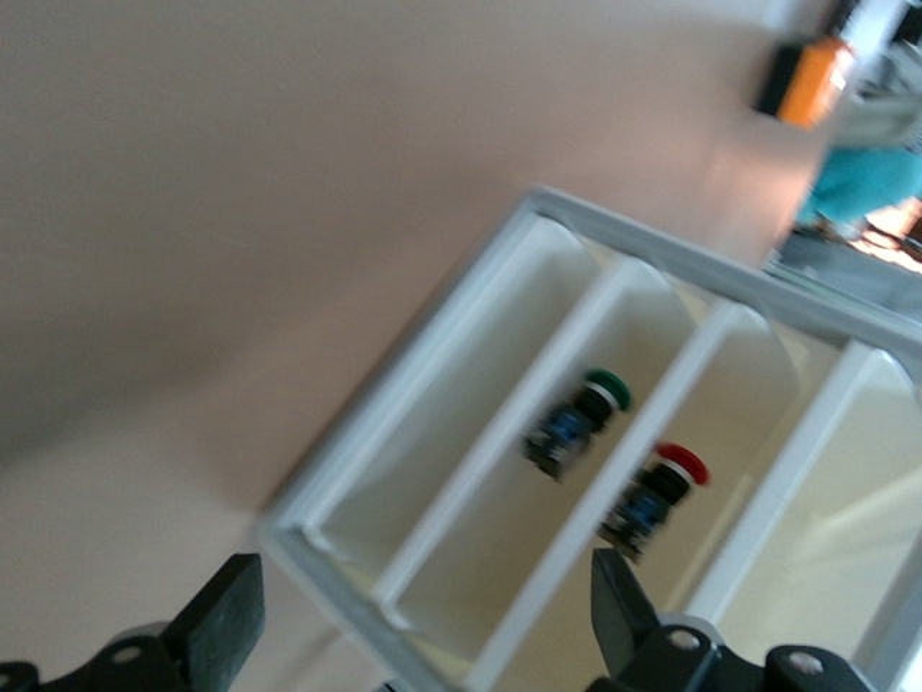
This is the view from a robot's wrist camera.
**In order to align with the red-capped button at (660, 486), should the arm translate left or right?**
right

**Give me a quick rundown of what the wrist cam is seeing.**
A pale tray split into long compartments sits on a plain light surface, with a green-capped push button in one compartment and a red-capped one in the next. Black gripper fingers show along the bottom edge. An orange and black object and some blurry teal and grey clutter are in the top right corner.

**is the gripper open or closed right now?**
It's open, with a wide gap between the two fingers.

